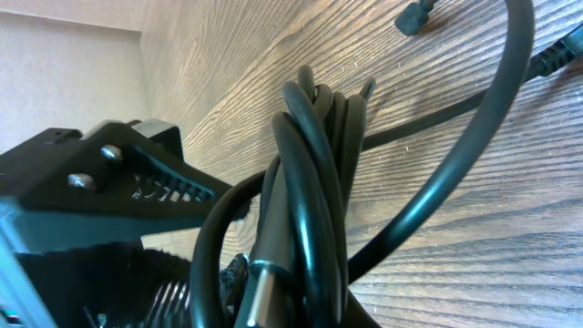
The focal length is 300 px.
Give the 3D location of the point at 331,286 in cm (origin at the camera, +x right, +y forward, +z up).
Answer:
(0.9, 6.3, -2.7)

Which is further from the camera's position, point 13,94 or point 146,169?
point 13,94

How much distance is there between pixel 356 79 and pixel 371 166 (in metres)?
0.06

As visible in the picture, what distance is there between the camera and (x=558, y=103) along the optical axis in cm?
12.1

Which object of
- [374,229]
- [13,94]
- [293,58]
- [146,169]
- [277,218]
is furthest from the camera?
[13,94]

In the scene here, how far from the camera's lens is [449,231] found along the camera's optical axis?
6.57 inches

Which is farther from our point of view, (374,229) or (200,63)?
(200,63)

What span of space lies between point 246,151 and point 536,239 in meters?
0.29

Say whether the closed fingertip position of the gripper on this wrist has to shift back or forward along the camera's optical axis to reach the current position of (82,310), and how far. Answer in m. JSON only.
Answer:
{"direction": "forward", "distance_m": 0.038}

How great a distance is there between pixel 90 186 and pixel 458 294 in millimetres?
193

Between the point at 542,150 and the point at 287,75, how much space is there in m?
0.20

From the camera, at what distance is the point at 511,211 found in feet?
0.46

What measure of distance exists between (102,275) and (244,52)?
27.1 centimetres

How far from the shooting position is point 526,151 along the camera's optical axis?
133 millimetres

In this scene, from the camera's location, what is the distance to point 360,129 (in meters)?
0.10

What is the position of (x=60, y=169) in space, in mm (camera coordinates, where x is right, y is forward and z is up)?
(-86, 110, -2)

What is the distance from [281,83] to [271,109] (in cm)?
3.3

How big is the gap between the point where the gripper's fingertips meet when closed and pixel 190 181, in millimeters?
64

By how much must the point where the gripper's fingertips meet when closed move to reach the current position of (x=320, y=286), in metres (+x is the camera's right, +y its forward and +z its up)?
(0.007, -0.032, 0.008)

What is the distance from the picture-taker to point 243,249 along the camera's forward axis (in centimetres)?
41.5

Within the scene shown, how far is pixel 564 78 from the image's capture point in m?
0.12

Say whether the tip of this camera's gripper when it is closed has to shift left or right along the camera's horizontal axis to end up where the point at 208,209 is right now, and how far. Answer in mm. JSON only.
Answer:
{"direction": "left", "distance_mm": 33}

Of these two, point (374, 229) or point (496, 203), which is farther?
point (374, 229)

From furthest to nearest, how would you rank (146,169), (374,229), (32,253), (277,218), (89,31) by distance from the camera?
(89,31)
(374,229)
(146,169)
(32,253)
(277,218)

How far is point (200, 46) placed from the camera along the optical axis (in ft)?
1.49

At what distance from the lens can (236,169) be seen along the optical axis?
402 mm

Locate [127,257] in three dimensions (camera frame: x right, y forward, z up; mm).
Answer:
(-87, 160, -52)
